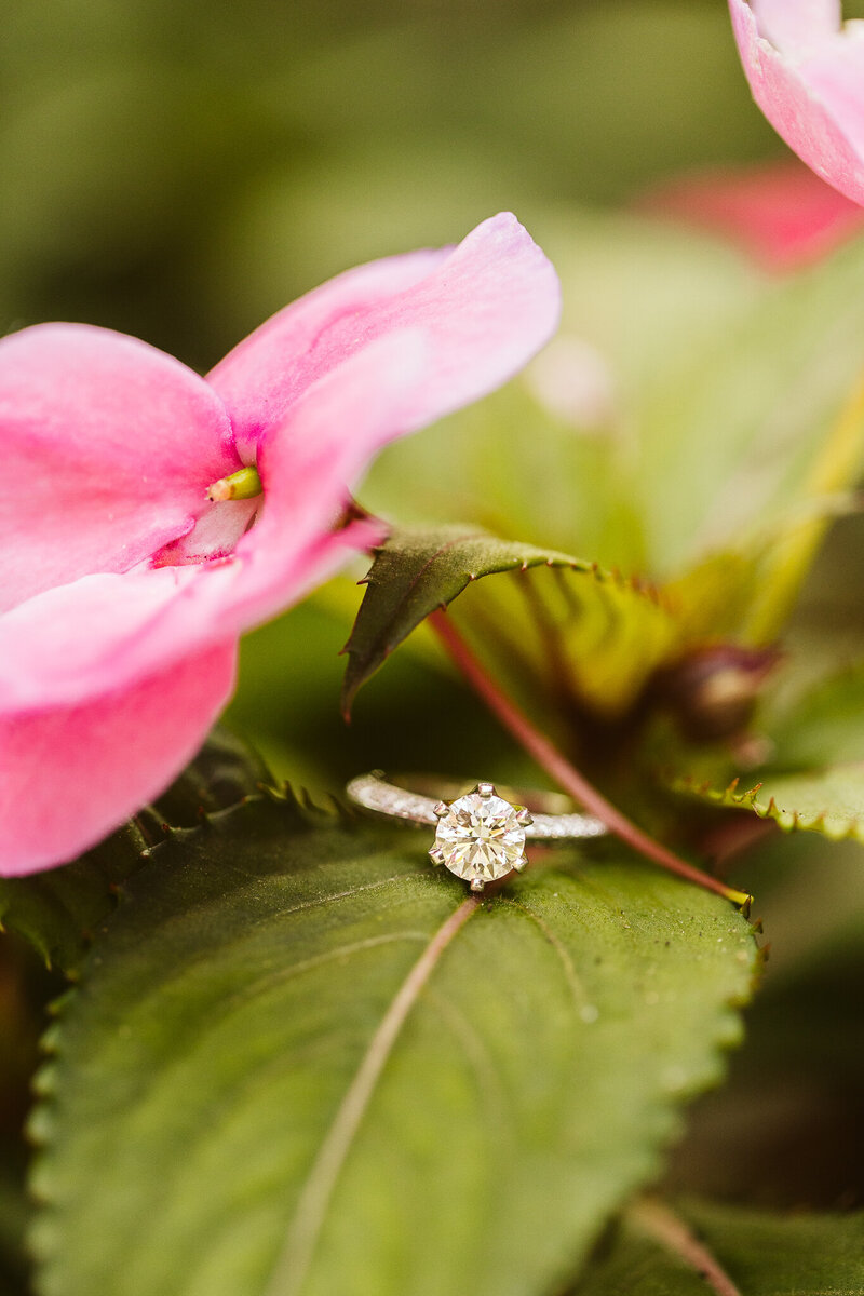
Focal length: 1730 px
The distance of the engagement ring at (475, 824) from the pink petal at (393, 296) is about 0.04 metres.
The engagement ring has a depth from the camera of 0.12 metres.
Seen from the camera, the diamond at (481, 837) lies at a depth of 0.12 metres.
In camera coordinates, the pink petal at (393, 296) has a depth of 0.11 metres.
